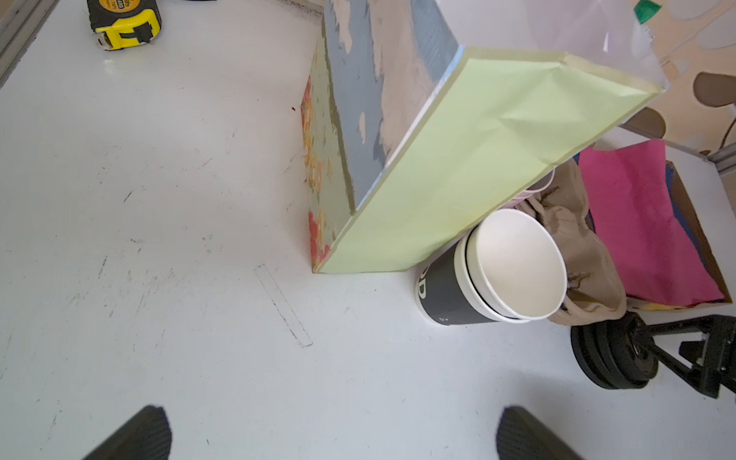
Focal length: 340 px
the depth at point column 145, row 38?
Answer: about 363 mm
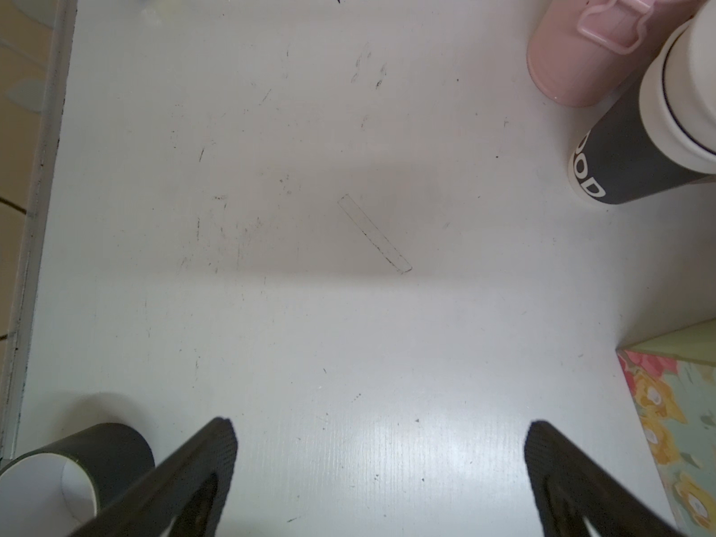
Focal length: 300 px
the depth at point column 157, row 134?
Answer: about 309 mm
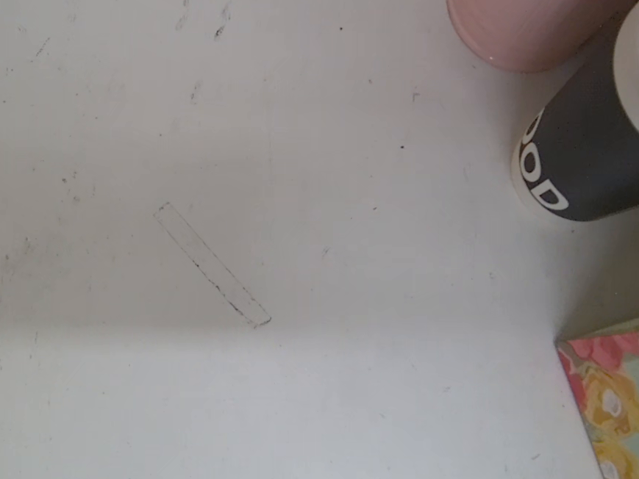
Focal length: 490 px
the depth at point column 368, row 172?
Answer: about 313 mm
